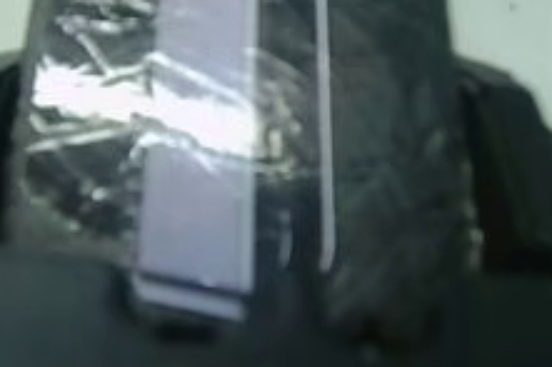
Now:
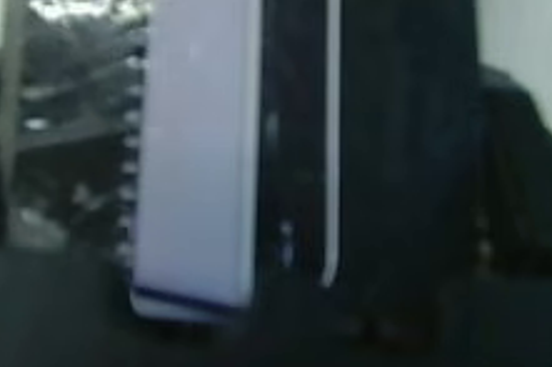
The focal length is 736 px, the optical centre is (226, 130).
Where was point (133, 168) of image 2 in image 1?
moved
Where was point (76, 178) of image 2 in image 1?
moved
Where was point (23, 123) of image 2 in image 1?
moved
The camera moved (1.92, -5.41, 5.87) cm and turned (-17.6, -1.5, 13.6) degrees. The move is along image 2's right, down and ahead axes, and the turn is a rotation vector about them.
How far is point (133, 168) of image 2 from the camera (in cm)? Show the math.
Same point in image 1: it moved, so can't triangulate
Estimated depth ≈ 8.3 cm
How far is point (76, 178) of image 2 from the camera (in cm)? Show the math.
Same point in image 1: it moved, so can't triangulate
Estimated depth ≈ 8.3 cm
